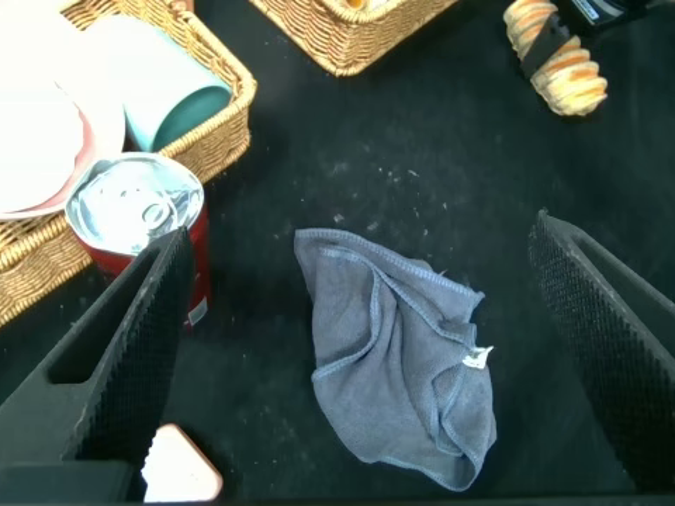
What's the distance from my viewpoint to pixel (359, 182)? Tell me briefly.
In this image, the depth of pixel (359, 182) is roughly 39.7 cm.
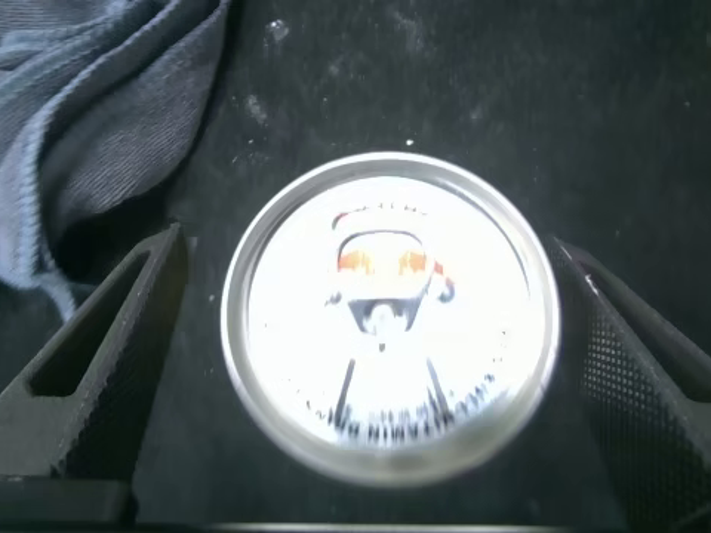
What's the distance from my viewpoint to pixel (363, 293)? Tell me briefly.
In this image, the depth of pixel (363, 293) is roughly 8.6 cm.
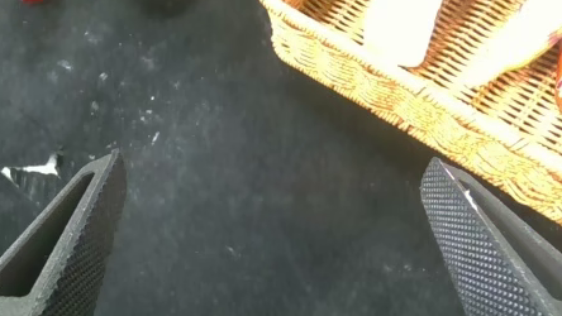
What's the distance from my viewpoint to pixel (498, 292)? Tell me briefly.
In this image, the depth of pixel (498, 292) is roughly 8.8 cm.
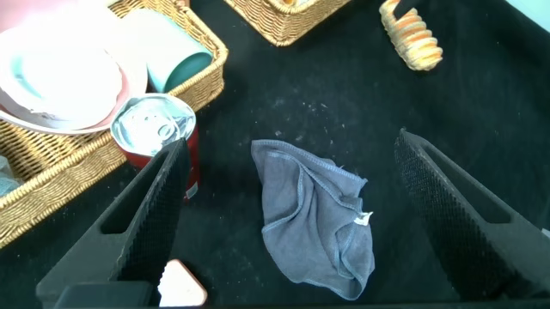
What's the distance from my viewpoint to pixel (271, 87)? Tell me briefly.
In this image, the depth of pixel (271, 87) is roughly 40.4 cm.
